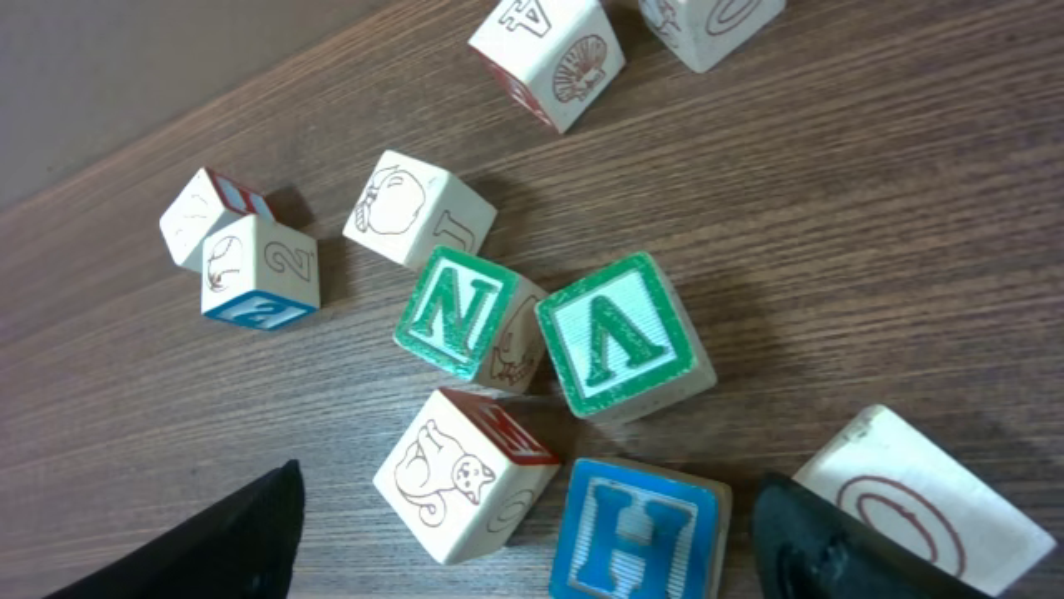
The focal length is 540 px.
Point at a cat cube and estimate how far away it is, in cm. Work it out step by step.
Location: (419, 210)
Endpoints: (364, 188), (480, 246)
Size in pixels = √((480 − 364)² + (246 − 188)²) = 130 px
Actual size ≈ 4.0 cm
Distance = focal length × actual size ÷ size in pixels = 540 × 4.0 ÷ 130 = 16.6 cm
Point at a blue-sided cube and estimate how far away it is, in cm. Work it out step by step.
Location: (649, 514)
Endpoints: (563, 524), (723, 551)
Size in pixels = √((723 − 563)² + (551 − 524)²) = 162 px
Actual size ≈ 3.2 cm
Distance = focal length × actual size ÷ size in pixels = 540 × 3.2 ÷ 162 = 10.7 cm
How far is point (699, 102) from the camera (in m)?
0.157
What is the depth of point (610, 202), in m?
0.162
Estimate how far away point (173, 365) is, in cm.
23.6
